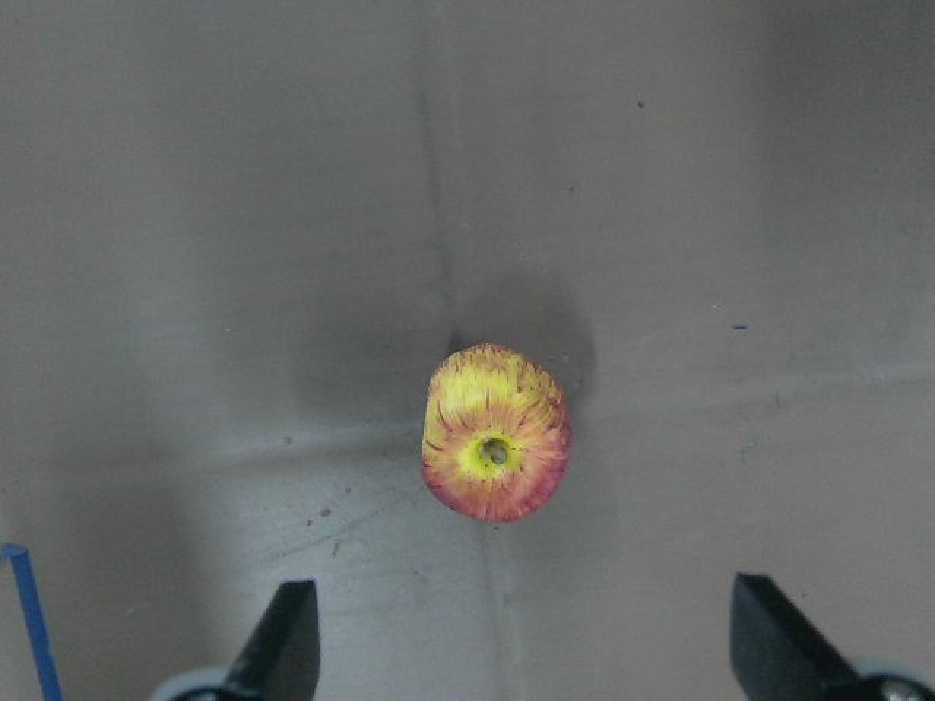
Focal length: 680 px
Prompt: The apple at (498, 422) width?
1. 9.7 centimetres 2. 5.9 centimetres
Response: 2

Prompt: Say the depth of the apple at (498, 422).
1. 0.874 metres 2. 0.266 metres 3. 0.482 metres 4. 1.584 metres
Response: 2

